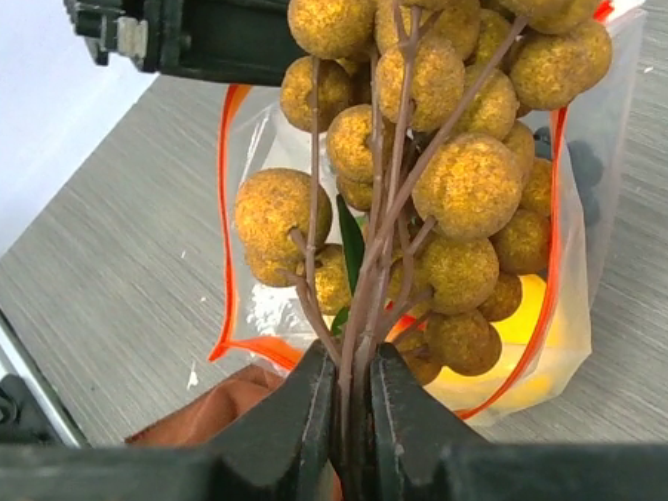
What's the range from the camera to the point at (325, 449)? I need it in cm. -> 9.1 centimetres
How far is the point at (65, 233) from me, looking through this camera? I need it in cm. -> 62.2 centimetres
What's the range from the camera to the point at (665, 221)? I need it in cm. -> 36.1 centimetres
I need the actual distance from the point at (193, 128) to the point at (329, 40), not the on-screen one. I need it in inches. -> 19.1 inches
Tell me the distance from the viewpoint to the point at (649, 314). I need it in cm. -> 34.0 centimetres
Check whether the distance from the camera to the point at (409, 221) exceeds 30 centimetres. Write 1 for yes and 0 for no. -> 0
